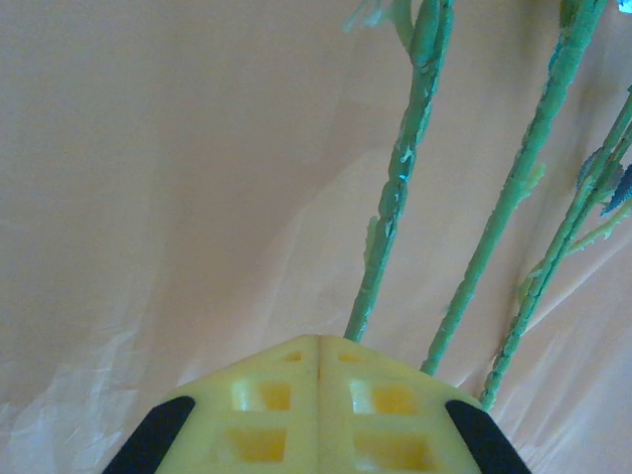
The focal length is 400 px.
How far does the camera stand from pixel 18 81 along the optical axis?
7.3 centimetres

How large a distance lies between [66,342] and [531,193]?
0.170 metres

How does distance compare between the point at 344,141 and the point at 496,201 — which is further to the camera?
the point at 496,201

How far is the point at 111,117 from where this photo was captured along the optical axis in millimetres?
81

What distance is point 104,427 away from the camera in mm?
96

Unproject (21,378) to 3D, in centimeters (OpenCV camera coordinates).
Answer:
(-6.4, 3.1, 8.4)

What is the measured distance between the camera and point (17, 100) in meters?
0.073

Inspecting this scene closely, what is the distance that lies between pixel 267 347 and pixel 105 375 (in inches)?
1.65

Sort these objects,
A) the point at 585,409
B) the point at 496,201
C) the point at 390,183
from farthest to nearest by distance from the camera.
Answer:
the point at 585,409
the point at 496,201
the point at 390,183

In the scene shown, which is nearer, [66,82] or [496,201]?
[66,82]

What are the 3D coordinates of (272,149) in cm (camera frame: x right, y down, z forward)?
(-1.1, -2.2, 10.1)

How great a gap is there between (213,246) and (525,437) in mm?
210

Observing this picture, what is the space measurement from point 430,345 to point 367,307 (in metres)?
0.040

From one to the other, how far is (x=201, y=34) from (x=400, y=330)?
11.1cm

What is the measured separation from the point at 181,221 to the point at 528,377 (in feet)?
0.626

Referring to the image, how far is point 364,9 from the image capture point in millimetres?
105

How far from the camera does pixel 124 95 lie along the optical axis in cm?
8.2

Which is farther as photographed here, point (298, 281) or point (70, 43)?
point (298, 281)

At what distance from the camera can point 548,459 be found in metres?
0.236

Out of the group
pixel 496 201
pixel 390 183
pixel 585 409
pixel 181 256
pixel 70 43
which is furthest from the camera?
pixel 585 409

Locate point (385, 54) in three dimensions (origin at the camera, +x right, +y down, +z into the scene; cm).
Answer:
(2.0, -5.2, 11.2)

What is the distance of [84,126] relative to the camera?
0.260 ft

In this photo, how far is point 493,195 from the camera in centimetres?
15.2
